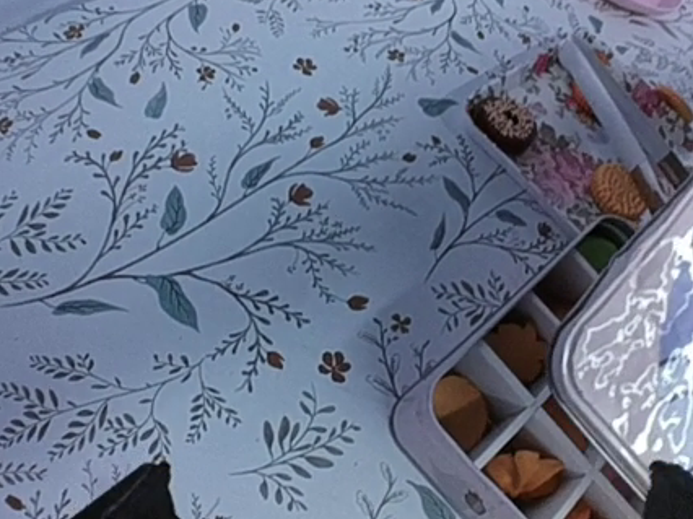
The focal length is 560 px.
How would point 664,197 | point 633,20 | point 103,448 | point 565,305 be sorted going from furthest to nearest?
point 633,20 > point 664,197 > point 565,305 > point 103,448

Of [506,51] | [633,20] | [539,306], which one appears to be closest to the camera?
[539,306]

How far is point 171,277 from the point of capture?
0.952ft

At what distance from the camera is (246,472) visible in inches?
10.05

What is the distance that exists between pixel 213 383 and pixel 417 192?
0.172 meters

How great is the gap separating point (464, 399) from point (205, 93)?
0.247m

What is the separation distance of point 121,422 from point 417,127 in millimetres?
264

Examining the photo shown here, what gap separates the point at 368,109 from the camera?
37.1 cm

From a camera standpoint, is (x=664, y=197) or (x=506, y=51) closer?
(x=664, y=197)

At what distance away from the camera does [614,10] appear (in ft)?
1.711

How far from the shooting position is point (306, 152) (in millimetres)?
345

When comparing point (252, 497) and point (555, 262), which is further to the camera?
point (555, 262)

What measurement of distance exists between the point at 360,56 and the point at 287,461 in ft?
0.936

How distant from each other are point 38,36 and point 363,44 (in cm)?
24.6

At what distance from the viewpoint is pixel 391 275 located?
0.319 m

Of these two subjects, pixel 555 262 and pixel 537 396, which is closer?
pixel 537 396

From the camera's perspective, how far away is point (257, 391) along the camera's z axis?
275 millimetres

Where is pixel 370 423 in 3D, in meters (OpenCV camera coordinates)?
(0.011, 0.085, 0.279)

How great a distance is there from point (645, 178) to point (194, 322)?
32.5 cm

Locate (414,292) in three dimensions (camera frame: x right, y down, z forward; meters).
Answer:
(0.039, 0.019, 0.318)

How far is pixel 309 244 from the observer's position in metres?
0.317

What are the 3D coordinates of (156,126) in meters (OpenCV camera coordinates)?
(-0.120, -0.082, 0.330)

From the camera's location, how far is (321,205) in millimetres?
329
